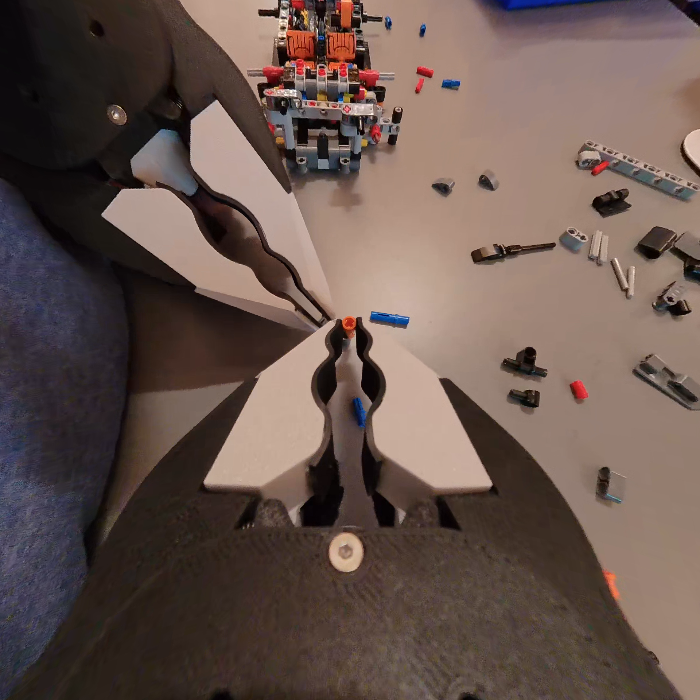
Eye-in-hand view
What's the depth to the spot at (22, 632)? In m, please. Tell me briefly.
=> The estimated depth of the spot at (22, 632) from the camera is 0.098 m.
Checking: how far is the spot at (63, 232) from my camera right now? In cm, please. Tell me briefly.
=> From the viewpoint of this photo, the spot at (63, 232) is 13.8 cm away.
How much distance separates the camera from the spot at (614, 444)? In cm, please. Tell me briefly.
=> Along the camera's viewing axis, the spot at (614, 444) is 15.9 cm out.
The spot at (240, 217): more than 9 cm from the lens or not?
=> Yes
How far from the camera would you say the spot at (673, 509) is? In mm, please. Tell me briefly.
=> The depth of the spot at (673, 509) is 148 mm.
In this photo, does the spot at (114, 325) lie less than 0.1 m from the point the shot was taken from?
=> No
